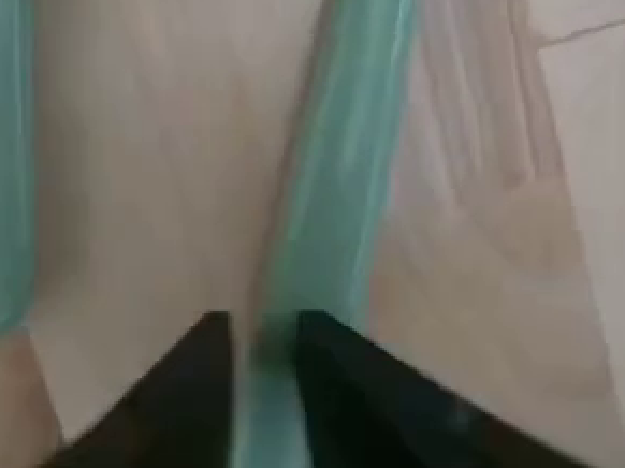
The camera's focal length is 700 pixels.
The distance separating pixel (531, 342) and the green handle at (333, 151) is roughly 1.5 in.
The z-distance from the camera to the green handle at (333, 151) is 3.6 in.
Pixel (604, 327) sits 4.3 in from the camera.
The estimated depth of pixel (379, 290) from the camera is 3.8 in.
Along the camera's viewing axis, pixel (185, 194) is 3.7 in out.
